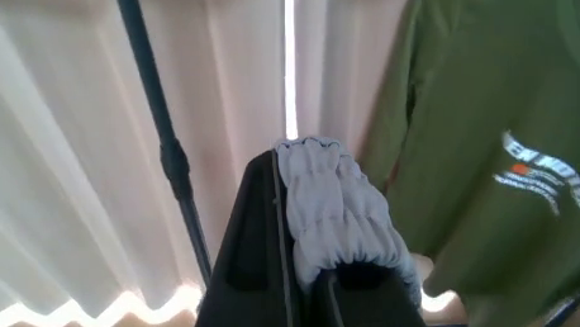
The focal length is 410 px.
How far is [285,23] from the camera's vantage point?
564 millimetres

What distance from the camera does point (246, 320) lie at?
7.8 centimetres

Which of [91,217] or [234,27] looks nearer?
[234,27]

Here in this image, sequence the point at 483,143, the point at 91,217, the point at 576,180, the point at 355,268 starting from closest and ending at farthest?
1. the point at 355,268
2. the point at 576,180
3. the point at 483,143
4. the point at 91,217

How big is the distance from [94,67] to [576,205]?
69.2cm

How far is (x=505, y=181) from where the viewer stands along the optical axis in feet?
1.897

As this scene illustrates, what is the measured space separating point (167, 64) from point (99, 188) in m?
0.311

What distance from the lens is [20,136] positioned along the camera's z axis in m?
0.748

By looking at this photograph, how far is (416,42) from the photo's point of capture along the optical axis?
0.602 meters

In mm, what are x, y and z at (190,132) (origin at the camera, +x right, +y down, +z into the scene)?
(-179, -56, 732)

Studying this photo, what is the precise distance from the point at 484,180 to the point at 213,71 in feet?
1.455

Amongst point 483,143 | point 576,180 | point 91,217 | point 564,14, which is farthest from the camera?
point 91,217

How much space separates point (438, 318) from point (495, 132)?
0.793 metres

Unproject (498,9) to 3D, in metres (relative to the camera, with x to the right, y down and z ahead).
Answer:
(0.232, -0.172, 0.493)

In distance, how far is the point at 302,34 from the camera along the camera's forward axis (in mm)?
581

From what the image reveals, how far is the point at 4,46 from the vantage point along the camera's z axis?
0.552m

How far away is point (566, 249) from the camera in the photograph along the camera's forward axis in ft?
1.827

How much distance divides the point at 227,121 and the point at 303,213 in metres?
0.684

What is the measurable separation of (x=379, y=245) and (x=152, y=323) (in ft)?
4.167

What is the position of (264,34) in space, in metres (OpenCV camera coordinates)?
(-0.038, -0.177, 0.578)

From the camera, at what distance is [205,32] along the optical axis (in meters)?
0.633

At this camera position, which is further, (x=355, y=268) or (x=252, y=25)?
(x=252, y=25)

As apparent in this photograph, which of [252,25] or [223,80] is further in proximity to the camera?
[223,80]
